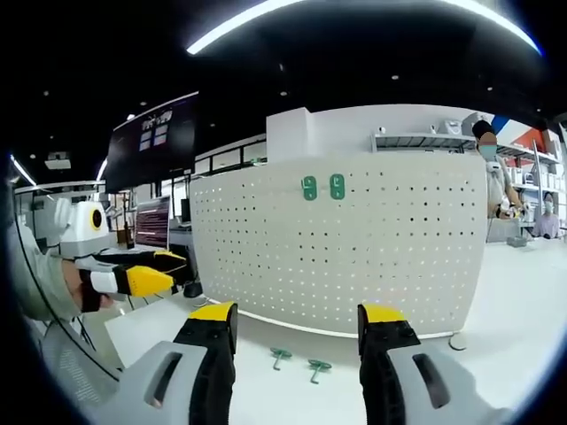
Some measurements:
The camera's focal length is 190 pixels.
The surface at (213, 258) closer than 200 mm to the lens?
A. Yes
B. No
B
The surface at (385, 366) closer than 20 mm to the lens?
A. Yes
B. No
B
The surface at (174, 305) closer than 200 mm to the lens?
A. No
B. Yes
A
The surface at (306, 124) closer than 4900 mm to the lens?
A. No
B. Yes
B
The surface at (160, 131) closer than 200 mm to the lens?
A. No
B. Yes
A
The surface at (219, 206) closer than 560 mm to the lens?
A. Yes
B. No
A
